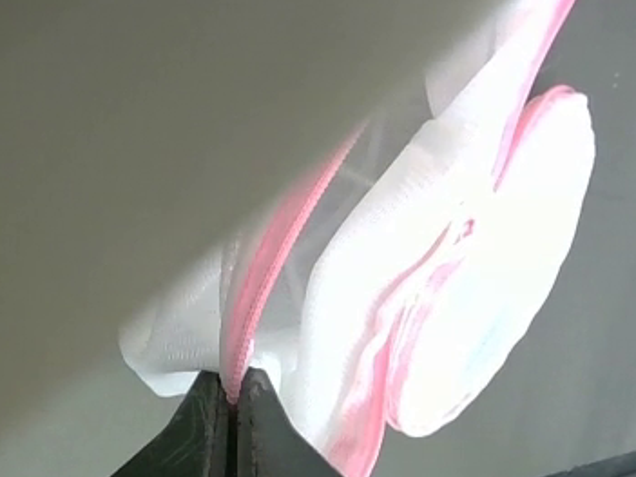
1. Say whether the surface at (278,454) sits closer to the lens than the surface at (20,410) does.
Yes.
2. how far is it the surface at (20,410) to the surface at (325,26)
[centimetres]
Around 16.7 centimeters, point to point.
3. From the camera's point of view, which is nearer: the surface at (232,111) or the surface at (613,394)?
The surface at (232,111) sits closer.
